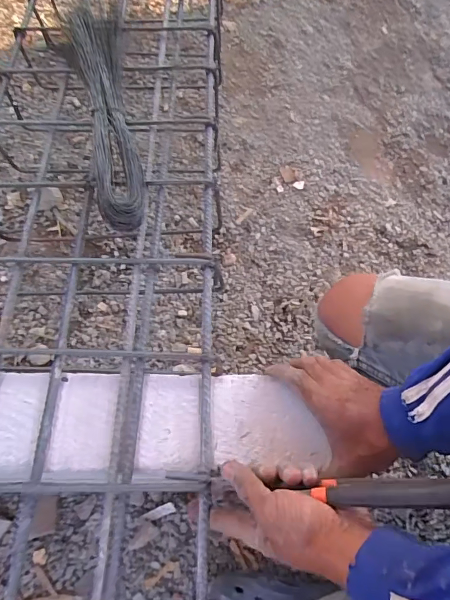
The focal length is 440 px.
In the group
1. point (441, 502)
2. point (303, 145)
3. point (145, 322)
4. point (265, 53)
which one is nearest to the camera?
point (441, 502)

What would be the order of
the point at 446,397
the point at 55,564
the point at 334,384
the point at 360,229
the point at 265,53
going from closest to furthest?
the point at 446,397 < the point at 334,384 < the point at 55,564 < the point at 360,229 < the point at 265,53

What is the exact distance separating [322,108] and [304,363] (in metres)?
0.684

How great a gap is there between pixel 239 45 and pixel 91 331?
0.769 m

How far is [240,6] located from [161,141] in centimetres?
49.8

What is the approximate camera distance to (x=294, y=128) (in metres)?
0.912

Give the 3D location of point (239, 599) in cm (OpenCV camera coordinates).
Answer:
(1.7, 35.1, 53.6)

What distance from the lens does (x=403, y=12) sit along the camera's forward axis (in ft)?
3.531

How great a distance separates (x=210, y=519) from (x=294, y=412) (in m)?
0.131

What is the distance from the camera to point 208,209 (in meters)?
0.819

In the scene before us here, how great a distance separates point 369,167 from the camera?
87.1cm

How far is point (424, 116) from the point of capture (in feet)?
3.045

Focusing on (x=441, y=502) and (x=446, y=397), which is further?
(x=446, y=397)

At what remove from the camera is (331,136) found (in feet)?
2.941

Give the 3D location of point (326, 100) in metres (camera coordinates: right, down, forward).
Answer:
(0.223, -0.439, 0.944)

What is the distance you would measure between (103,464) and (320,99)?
85.7 centimetres

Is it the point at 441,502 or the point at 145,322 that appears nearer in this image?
the point at 441,502

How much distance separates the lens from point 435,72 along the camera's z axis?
3.268 ft

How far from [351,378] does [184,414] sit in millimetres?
176

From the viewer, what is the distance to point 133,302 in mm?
737

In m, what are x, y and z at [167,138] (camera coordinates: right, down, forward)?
(-0.116, -0.329, 0.872)

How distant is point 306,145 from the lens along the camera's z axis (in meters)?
0.890

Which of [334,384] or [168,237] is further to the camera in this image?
[168,237]
